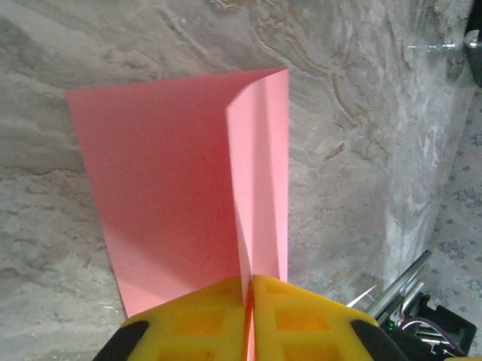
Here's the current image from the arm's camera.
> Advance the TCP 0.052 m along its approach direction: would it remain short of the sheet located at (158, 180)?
No.
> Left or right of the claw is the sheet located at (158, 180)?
Left.
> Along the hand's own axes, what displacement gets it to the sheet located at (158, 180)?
Left by 0.031 m; up by 0.029 m; forward by 0.021 m.
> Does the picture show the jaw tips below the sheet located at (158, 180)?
Yes.
